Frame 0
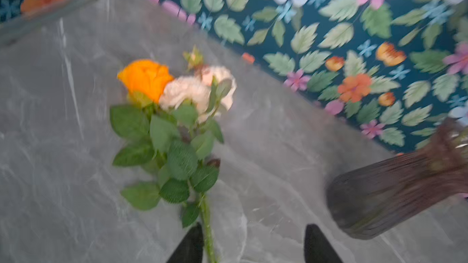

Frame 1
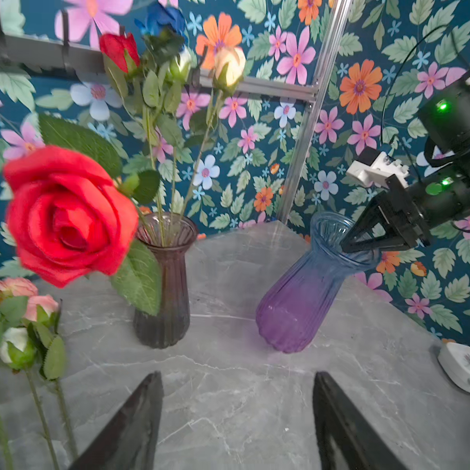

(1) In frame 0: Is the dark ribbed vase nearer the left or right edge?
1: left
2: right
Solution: 2: right
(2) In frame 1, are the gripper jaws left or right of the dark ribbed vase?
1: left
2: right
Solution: 2: right
